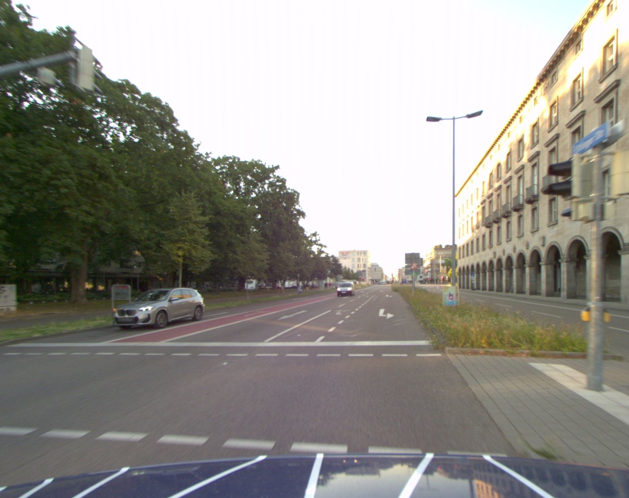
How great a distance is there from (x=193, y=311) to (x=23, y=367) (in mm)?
7685

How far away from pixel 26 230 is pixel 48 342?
27.2ft

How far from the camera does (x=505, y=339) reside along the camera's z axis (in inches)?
263

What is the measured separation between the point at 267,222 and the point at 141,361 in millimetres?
37532

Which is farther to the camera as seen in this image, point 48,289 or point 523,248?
point 48,289

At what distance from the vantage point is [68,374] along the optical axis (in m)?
6.50

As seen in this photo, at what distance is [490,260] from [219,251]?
3848 centimetres

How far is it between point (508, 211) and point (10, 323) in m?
44.4

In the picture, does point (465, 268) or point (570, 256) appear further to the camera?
point (465, 268)

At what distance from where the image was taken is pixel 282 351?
313 inches

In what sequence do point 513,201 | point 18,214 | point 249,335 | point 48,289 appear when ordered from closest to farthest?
point 249,335 → point 18,214 → point 513,201 → point 48,289

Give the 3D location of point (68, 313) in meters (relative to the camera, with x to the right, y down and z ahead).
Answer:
(-13.79, 3.72, 18.20)

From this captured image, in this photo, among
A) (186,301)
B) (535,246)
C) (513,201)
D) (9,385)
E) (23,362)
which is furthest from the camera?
(513,201)

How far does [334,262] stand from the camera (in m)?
68.3

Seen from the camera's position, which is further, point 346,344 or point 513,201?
point 513,201

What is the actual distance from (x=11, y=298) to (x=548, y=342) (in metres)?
22.1

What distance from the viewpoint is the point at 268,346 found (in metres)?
8.70

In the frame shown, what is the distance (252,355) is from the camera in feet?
25.1

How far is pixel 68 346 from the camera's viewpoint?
33.2ft

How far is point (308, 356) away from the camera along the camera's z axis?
283 inches

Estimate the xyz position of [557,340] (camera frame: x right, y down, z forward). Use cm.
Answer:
(549, 206, 700)

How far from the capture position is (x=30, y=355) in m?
8.72

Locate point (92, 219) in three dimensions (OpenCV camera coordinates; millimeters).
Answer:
(-10294, -1268, 15609)
